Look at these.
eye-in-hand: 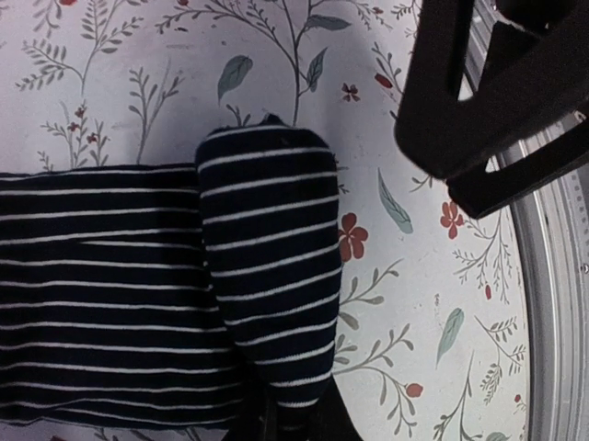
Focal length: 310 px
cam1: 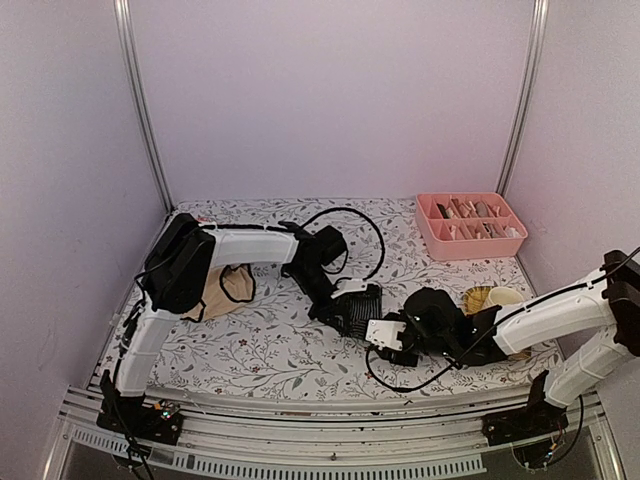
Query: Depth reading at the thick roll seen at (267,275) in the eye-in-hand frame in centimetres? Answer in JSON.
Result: {"answer_cm": 7.2}
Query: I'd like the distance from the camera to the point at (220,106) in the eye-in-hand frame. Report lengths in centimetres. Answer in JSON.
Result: {"answer_cm": 11.7}
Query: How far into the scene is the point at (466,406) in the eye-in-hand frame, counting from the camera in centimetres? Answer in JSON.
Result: {"answer_cm": 12.9}
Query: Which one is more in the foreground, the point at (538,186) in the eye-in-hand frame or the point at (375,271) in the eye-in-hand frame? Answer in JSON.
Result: {"answer": "point at (538,186) in the eye-in-hand frame"}
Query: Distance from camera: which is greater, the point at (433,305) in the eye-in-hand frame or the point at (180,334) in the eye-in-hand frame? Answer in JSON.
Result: {"answer": "point at (433,305) in the eye-in-hand frame"}
